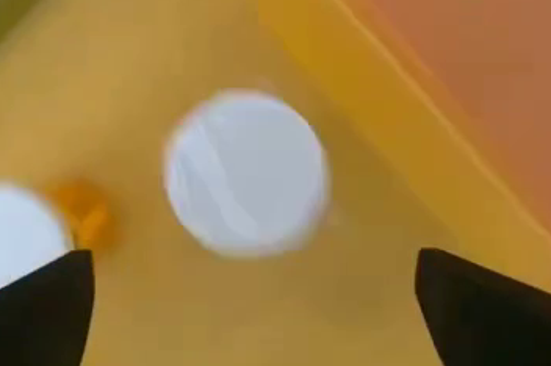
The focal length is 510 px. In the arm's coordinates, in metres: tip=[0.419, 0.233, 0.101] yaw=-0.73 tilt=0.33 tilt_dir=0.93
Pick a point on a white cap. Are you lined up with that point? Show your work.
White cap: at (244, 174)
Spot straight below the gripper: (252, 251)
Error right in the image ≈ -0.002 m
Error up in the image ≈ 0.022 m
Image right, in the arm's axes = (cos(yaw), sin(yaw)) = (cos(-0.73), sin(-0.73)) = (0.745, -0.667)
Image up, in the arm's axes = (-sin(yaw), cos(yaw)) = (0.667, 0.745)
Move = error right · image right + error up · image up = -0.002 · (0.745, -0.667) + 0.022 · (0.667, 0.745) = (0.013, 0.018) m
New position = tip + move = (0.419, 0.233) + (0.013, 0.018) = (0.432, 0.251) m
Length of the move = √(0.013² + 0.018²) = 0.022 m
Lined up (within 0.02 m)? 0.022 ≥ 0.02, so no
